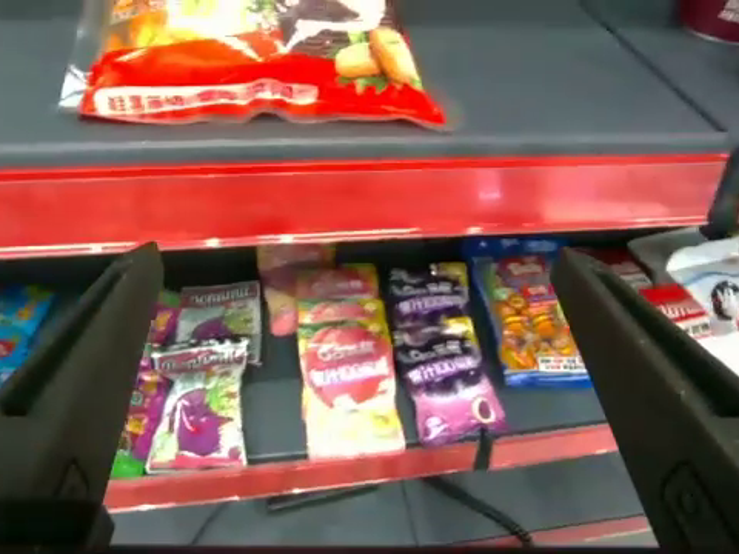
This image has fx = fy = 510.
The distance between the lens and pixel <262, 299> is 685mm.
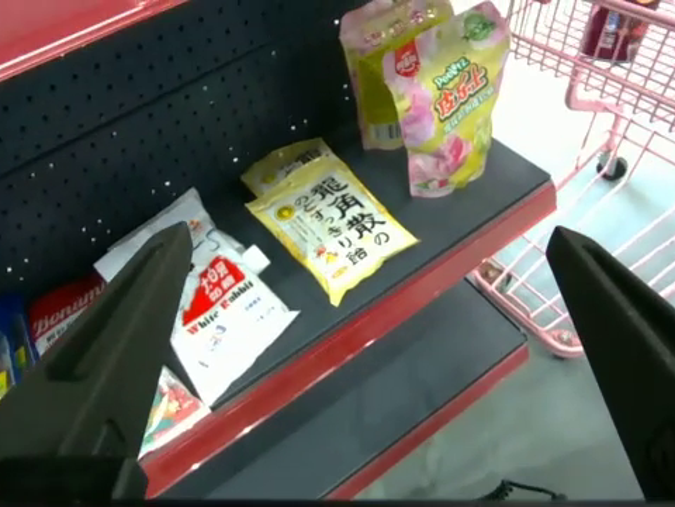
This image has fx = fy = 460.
The distance between the lens and pixel <217, 82> is 585mm.
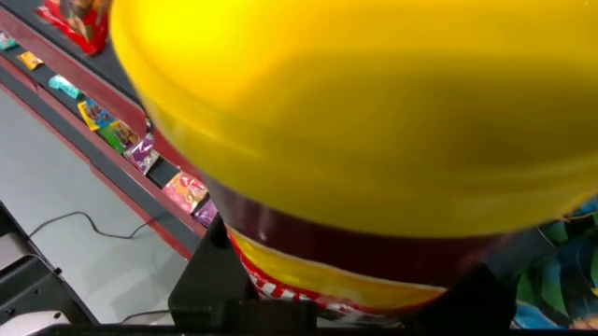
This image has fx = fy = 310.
The distance between the lens and pixel <38, 105> is 1448mm.
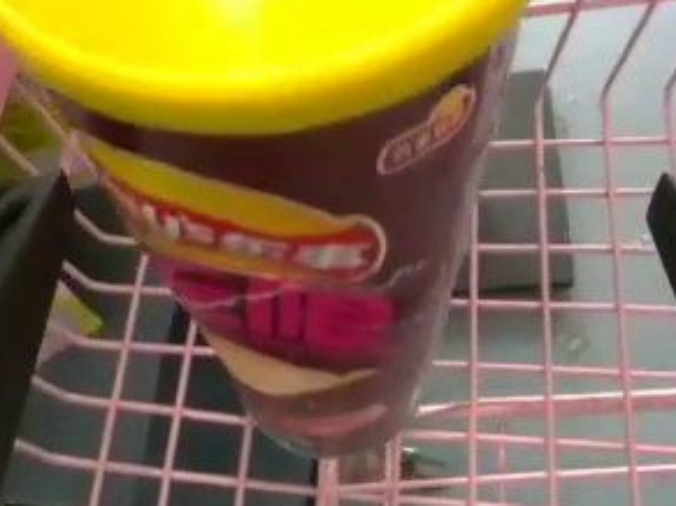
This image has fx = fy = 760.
The distance between the lens and pixel <152, 124> is 75mm.
